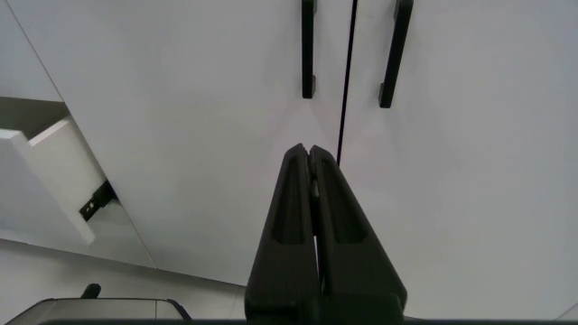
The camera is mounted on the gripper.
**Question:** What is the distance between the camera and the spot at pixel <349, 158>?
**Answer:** The spot at pixel <349, 158> sits about 384 millimetres away.

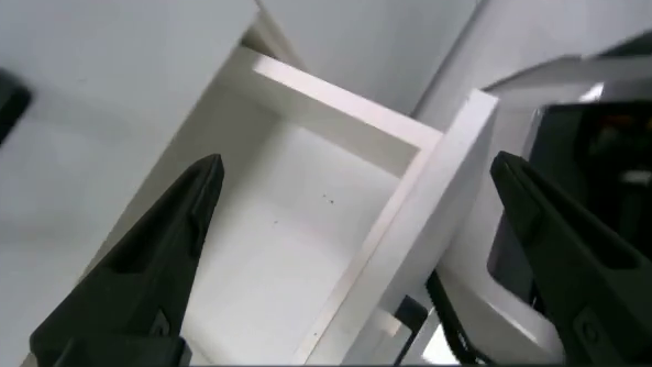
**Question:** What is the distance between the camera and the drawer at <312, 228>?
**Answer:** The drawer at <312, 228> sits about 426 millimetres away.

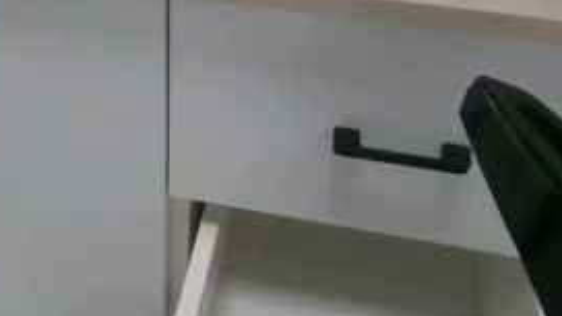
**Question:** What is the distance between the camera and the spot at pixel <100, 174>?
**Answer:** The spot at pixel <100, 174> sits about 612 millimetres away.

